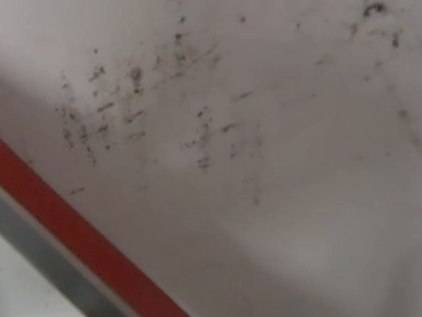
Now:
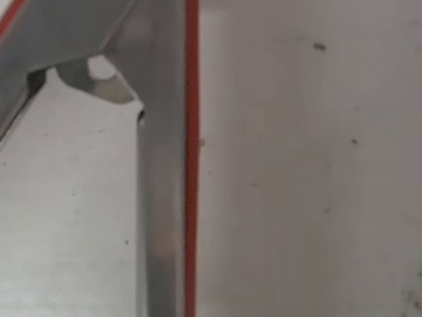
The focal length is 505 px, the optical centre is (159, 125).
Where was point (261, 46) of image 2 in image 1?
out of view
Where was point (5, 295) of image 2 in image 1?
out of view
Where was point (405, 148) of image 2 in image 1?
out of view
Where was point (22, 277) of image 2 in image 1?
out of view
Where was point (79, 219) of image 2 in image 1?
out of view
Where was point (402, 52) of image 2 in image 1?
out of view
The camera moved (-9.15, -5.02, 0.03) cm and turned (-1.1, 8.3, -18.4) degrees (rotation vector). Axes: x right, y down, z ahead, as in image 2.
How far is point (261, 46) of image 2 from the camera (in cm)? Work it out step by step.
In image 1: out of view, so can't triangulate
Depth ≈ 11.1 cm
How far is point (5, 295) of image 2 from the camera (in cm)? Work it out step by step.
In image 1: out of view, so can't triangulate
Depth ≈ 12.3 cm
